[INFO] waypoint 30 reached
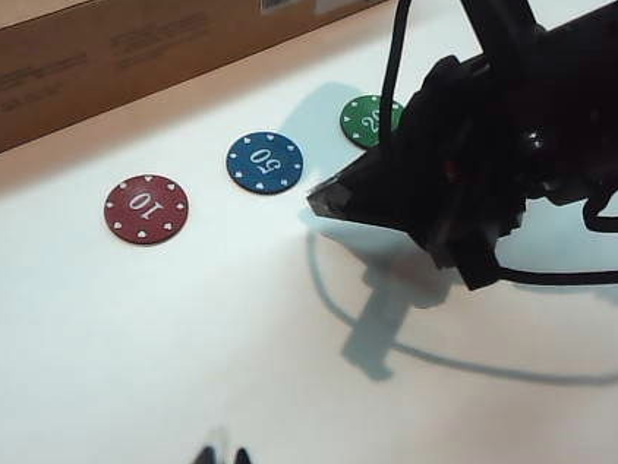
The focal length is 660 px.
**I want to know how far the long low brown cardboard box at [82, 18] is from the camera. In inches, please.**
About 11.4 inches.

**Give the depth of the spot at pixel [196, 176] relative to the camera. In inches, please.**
About 12.7 inches.

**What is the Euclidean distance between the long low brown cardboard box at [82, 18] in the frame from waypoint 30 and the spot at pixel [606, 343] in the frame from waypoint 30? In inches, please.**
About 10.6 inches.

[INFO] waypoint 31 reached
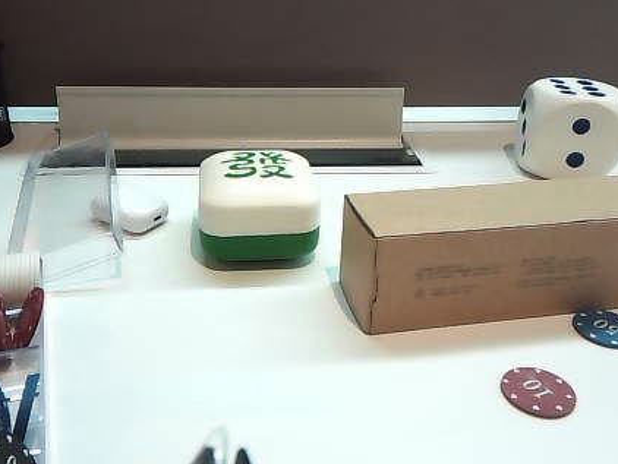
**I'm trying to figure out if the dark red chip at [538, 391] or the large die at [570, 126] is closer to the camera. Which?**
The dark red chip.

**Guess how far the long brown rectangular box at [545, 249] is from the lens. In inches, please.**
About 16.2 inches.

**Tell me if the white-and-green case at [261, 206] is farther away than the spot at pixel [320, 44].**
No.

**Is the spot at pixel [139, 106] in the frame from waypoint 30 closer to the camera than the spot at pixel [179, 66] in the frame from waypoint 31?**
Yes.

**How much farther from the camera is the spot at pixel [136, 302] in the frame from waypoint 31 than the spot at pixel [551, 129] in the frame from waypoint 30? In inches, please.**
8.6 inches.

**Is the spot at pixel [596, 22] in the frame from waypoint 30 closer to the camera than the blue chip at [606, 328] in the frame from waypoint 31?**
Yes.

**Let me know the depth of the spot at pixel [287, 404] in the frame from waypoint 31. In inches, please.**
About 13.9 inches.

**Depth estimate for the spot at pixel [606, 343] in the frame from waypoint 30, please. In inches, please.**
About 11.6 inches.

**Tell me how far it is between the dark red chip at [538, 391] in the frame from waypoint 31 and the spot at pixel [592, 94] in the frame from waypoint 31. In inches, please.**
About 13.9 inches.

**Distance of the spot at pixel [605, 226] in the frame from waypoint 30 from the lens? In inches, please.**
About 10.0 inches.

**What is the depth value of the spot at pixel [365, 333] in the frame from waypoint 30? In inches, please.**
About 11.2 inches.

